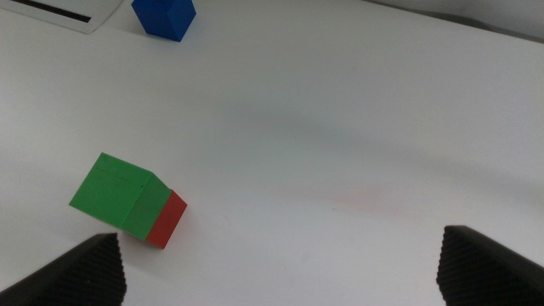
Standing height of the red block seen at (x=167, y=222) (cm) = 4.6
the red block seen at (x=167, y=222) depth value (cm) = 37.2
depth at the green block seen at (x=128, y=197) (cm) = 30.5
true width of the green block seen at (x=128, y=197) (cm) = 6.7
